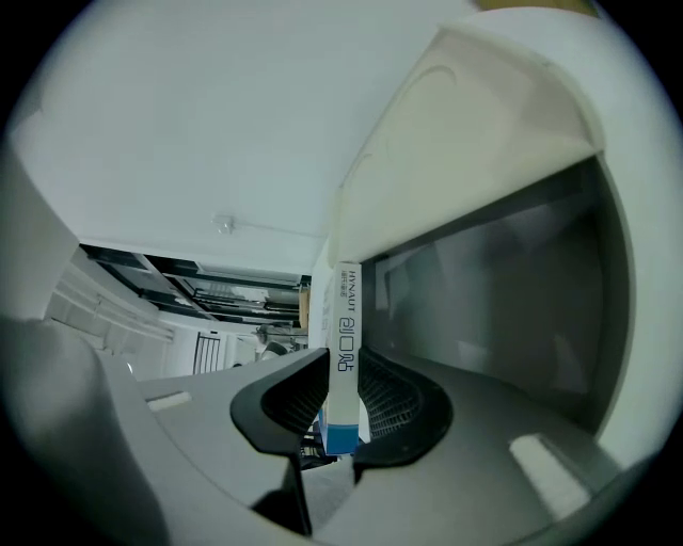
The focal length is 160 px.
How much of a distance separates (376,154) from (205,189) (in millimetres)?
703

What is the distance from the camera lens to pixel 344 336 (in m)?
0.103

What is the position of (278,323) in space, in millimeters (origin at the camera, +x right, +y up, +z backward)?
(-1478, -1224, -3395)

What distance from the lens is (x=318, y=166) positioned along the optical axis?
489mm

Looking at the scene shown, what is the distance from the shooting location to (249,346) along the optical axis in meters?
4.701

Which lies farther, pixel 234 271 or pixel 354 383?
pixel 234 271

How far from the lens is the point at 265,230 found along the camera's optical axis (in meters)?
0.724

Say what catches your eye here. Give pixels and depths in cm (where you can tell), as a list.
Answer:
- package [344,353]: 10.0 cm
- lid [470,140]

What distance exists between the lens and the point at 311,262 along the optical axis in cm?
97.6

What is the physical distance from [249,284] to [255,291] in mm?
344

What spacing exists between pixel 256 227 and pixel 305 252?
0.293 meters

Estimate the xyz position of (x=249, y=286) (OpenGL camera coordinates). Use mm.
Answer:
(-1121, -199, -1753)

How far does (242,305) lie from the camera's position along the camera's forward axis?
2.303 m

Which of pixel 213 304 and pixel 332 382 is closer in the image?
pixel 332 382

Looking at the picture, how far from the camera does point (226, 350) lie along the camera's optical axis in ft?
13.371

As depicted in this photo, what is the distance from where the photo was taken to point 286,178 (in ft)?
1.685

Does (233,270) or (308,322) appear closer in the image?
(308,322)

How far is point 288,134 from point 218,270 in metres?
1.840
